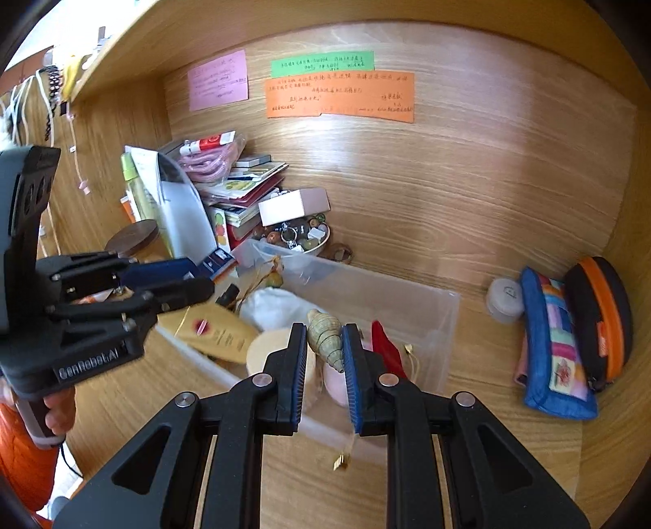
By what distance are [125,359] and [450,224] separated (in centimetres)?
35.2

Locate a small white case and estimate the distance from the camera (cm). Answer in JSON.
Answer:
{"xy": [505, 299], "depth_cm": 26.8}

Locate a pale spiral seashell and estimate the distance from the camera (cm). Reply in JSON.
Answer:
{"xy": [326, 338], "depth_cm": 11.4}

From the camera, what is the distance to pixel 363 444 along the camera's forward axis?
12.6cm

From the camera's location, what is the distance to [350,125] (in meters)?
0.281

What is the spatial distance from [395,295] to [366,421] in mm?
199

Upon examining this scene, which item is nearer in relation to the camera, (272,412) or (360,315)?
(272,412)

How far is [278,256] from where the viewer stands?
296 mm

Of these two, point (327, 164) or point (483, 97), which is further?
point (327, 164)

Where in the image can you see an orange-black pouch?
(602,313)

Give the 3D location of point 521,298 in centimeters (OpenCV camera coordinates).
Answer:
(27.1, 3.7, 26.0)

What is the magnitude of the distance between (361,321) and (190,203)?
0.908 ft

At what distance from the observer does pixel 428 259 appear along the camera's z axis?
1.128 feet

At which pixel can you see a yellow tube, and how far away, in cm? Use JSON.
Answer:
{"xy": [216, 332], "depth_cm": 21.2}

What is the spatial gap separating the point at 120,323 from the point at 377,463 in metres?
0.217

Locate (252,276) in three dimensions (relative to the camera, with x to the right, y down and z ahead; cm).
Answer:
(-9.4, 0.7, 33.4)

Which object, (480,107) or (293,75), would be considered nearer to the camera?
(480,107)

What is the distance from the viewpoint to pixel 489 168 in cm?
23.2

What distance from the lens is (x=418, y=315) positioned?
0.251m

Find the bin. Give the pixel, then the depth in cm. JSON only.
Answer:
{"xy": [407, 297], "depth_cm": 24.4}

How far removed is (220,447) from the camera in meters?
0.047

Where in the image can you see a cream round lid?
(263,349)

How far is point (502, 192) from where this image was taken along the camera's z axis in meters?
0.239
